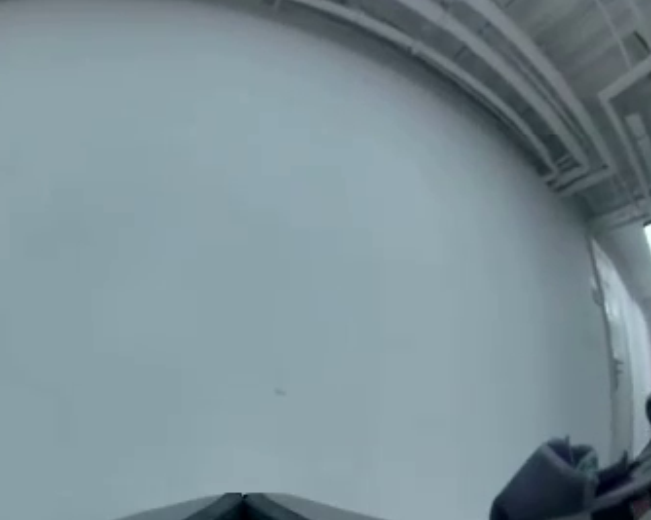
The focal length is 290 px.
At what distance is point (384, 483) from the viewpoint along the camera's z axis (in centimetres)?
55.9

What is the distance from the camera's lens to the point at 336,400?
0.581m

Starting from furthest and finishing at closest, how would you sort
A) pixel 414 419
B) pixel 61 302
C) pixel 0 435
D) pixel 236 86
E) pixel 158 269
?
pixel 236 86 > pixel 414 419 > pixel 158 269 > pixel 61 302 > pixel 0 435

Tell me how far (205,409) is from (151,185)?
1.634ft

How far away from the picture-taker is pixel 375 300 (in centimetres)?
75.5

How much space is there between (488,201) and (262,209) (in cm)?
111.1

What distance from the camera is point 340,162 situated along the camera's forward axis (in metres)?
0.921

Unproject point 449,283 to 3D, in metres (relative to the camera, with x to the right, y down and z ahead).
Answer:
(0.388, 0.060, 0.950)

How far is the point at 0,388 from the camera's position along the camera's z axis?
0.255 metres

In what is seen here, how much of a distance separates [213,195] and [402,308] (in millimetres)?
546

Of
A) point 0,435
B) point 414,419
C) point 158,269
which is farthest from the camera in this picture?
point 414,419

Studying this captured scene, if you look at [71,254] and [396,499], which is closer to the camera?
[71,254]

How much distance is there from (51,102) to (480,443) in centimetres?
154.6

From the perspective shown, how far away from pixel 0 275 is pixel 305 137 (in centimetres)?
84.5

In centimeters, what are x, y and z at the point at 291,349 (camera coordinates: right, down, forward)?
(-6.4, 18.0, 57.9)

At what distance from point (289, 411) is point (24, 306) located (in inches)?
21.58

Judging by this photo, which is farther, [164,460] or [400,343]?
[400,343]

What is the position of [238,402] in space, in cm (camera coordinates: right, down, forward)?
(-14.9, 25.5, 47.2)

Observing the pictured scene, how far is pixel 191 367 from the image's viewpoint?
458mm

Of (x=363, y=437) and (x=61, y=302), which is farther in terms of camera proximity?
(x=363, y=437)

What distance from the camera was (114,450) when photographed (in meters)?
0.317

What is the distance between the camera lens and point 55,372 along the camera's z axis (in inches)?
12.72

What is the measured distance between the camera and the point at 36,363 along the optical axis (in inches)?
12.24
